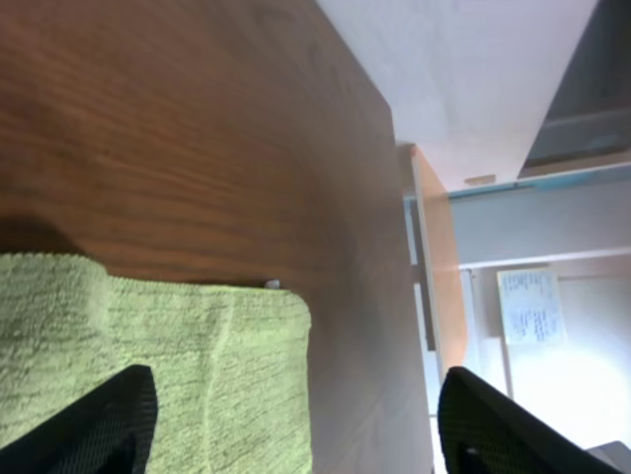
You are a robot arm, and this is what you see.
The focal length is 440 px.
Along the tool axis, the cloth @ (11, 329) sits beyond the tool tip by forty-eight millimetres.
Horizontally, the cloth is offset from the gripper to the left.
